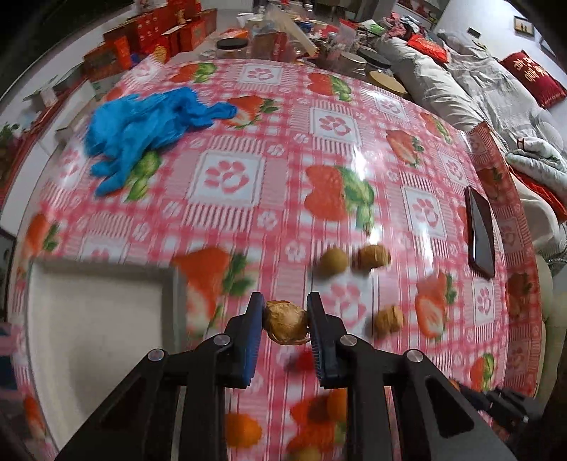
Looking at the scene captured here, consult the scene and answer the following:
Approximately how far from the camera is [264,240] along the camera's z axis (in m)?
0.203

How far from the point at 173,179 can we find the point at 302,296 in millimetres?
183

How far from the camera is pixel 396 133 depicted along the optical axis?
0.991 feet

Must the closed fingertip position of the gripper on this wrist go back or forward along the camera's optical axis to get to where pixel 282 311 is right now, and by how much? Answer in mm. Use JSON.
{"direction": "back", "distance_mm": 19}

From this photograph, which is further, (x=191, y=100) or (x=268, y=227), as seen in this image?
(x=191, y=100)

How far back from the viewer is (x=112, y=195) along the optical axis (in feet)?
0.632

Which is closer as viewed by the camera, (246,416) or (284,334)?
(284,334)

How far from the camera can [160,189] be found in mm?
205

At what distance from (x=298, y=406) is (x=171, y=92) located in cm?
41.2

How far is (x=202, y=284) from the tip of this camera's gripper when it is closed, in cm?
8.8

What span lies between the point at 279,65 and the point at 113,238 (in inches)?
16.28

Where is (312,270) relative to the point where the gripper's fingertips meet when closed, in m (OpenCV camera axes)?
(0.026, -0.008, 0.070)

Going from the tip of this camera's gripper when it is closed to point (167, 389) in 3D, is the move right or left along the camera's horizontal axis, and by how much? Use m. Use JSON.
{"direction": "left", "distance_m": 0.041}

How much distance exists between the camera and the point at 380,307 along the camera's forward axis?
0.646ft

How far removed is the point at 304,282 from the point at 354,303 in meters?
0.053

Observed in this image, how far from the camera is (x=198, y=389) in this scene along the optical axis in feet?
0.171

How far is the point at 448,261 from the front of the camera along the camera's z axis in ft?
0.756

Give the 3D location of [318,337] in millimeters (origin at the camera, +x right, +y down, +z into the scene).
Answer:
(15, 42, 89)

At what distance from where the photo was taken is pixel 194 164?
0.221 meters

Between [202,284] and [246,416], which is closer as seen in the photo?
[246,416]

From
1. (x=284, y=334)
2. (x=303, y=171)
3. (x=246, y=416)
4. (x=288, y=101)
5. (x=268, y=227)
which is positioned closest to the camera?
(x=284, y=334)

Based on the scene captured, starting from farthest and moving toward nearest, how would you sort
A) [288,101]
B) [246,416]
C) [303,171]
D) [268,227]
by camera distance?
1. [288,101]
2. [303,171]
3. [268,227]
4. [246,416]

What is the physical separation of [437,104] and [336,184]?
1392 mm

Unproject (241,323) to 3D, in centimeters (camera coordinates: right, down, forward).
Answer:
(-2.0, 3.7, 9.2)

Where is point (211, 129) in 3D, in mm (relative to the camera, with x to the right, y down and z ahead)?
(-95, -144, 244)

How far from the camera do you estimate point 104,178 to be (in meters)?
0.197

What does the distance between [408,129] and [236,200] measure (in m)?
0.336
